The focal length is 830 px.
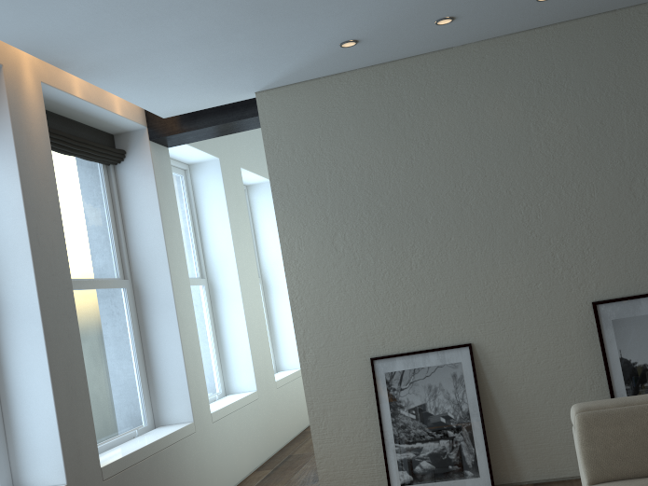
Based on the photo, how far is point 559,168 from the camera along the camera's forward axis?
557 centimetres

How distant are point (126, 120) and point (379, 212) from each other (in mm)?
2023

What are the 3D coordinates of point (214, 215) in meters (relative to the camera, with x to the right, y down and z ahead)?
(-1.08, -0.28, 8.20)

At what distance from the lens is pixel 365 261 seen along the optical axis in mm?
5803

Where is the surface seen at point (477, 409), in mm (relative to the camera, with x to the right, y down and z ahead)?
(1028, 1110, 5523)

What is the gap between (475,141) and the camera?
18.7ft

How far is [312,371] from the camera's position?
5846mm

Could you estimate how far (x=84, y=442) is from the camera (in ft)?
15.2

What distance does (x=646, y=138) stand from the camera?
547 cm

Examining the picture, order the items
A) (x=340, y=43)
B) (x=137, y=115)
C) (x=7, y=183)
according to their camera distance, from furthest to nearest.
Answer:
1. (x=137, y=115)
2. (x=340, y=43)
3. (x=7, y=183)

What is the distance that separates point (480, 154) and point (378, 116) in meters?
0.76

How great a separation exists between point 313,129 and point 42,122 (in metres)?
1.91

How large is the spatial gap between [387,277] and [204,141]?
2860 millimetres

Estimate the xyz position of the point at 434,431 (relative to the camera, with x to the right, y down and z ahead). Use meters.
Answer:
(0.75, 1.27, 5.55)

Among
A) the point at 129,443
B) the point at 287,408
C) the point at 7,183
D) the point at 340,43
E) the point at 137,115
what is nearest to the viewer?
the point at 7,183

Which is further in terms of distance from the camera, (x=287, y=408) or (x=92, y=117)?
(x=287, y=408)

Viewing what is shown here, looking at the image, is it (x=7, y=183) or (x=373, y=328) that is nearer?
(x=7, y=183)

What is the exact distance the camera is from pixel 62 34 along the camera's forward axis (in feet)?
14.0

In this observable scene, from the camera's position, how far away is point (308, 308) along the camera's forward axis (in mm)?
5871

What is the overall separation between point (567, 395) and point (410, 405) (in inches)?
40.7

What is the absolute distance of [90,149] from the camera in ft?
19.6

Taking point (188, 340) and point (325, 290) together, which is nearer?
point (325, 290)

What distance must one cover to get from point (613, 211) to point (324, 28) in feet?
7.36
